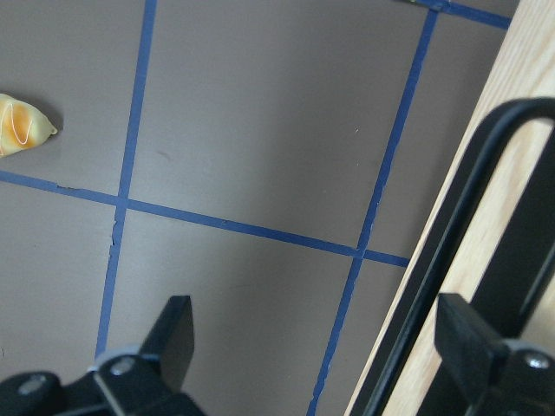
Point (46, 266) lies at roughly 41 cm from the camera.
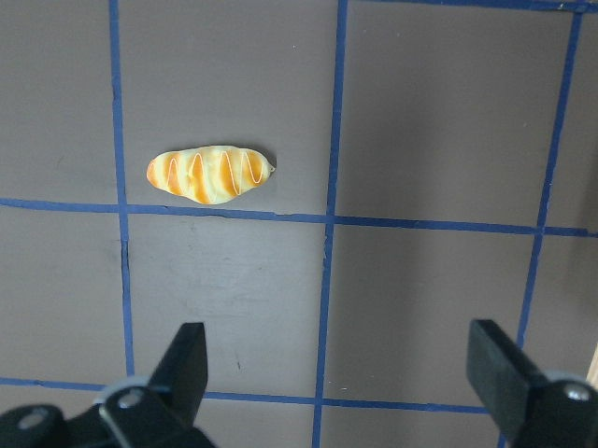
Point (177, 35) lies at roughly 46 cm from the camera.
